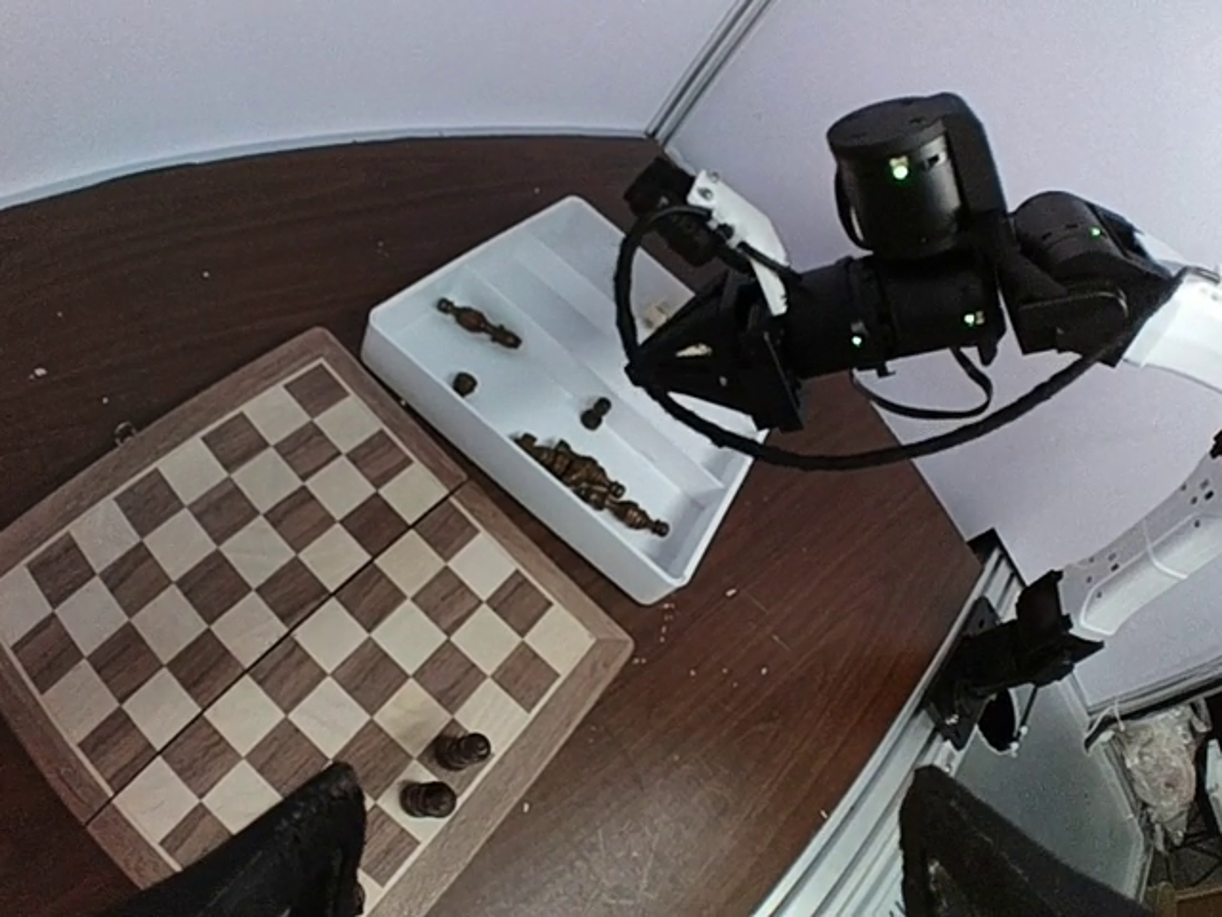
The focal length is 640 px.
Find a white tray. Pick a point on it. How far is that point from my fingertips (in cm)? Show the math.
Where the fingertips would meet: at (634, 811), depth ≈ 9.3 cm
White tray: at (541, 277), depth ≈ 52.9 cm
Ahead = object depth − fingertip depth = 52.9 − 9.3 = 43.6 cm
Right of the fingertips ≈ -7.5 cm
Down from the fingertips ≈ -22.4 cm
Straight-line distance = √(ahead² + right² + down²) = √(43.6² + (-7.5)² + (-22.4)²) = 49.6 cm
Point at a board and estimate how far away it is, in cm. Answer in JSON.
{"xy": [273, 593], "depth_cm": 29.0}
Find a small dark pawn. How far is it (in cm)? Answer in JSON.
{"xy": [426, 801], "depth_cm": 24.0}
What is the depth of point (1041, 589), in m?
0.491
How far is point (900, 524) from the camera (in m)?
0.635
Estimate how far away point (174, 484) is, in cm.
28.6
